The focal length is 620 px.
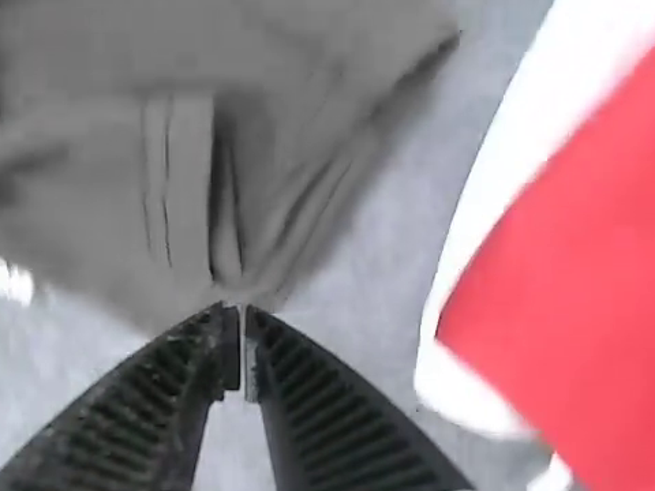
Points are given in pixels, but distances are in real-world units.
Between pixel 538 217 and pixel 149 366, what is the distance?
0.122 metres

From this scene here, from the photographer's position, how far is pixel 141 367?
0.107m

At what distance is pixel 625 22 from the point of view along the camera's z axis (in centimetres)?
17.7

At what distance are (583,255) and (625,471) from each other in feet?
0.260

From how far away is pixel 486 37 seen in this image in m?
0.186

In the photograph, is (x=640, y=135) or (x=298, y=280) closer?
(x=640, y=135)

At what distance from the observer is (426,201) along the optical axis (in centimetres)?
20.6

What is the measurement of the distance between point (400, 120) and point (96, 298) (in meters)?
0.122

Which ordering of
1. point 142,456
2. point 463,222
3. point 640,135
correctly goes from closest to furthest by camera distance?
point 142,456 < point 640,135 < point 463,222

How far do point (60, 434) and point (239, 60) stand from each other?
0.128m

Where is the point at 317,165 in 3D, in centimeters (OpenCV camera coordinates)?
(-0.3, -2.6, 19.9)

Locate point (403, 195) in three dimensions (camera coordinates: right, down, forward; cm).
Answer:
(2.5, -1.6, 20.5)

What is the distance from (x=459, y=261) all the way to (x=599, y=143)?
0.177 ft

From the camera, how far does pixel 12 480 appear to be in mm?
80

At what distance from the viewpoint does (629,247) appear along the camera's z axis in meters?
0.182

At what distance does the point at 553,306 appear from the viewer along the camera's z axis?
0.606 feet

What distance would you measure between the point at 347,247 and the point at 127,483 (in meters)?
0.138

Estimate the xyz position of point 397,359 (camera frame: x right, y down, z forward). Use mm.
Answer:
(26, 42, 233)

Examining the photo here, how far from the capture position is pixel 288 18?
0.180 m

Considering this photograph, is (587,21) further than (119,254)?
No

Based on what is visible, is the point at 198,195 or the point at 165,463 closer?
the point at 165,463

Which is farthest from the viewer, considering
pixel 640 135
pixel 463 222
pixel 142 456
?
pixel 463 222

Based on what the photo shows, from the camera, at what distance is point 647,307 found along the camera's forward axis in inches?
7.40
